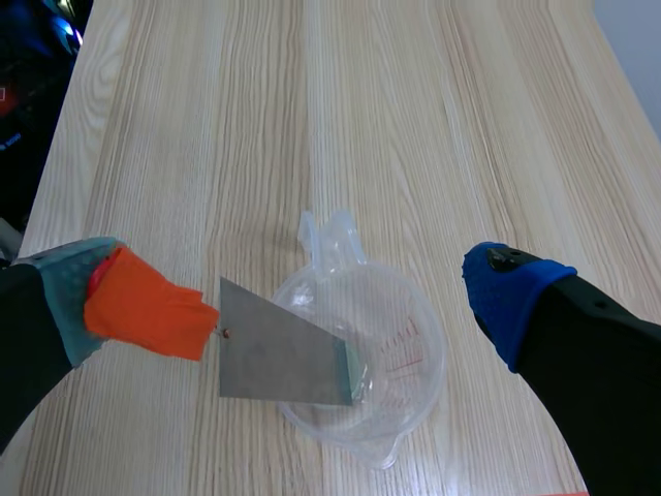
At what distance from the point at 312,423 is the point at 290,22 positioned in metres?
0.382

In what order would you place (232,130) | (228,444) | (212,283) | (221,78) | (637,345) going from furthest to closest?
(221,78) → (232,130) → (212,283) → (228,444) → (637,345)

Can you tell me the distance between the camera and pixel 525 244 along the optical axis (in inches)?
13.75

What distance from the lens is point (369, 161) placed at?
0.356 m

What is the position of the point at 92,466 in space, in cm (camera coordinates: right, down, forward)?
(-13.8, 12.5, 22.6)

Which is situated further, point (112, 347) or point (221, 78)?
point (221, 78)

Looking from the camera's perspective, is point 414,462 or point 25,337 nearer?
point 25,337

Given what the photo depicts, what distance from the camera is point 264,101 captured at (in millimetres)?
364

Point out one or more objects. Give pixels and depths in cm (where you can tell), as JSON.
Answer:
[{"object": "flat grey metal plate", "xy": [274, 350]}, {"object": "pale wood-grain worktop", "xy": [413, 102], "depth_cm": 39.9}, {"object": "clear plastic measuring cup", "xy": [398, 382]}]

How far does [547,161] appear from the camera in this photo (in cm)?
39.8

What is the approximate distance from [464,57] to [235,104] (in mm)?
260

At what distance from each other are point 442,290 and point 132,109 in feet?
0.966

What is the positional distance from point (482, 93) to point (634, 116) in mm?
190

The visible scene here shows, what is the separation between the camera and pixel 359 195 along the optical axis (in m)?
0.339

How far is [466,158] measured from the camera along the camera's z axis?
379 mm

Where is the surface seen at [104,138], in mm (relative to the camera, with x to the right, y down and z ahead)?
(-184, -85, 318)

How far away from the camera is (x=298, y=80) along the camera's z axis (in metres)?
0.384

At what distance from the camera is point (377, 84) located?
0.400 metres
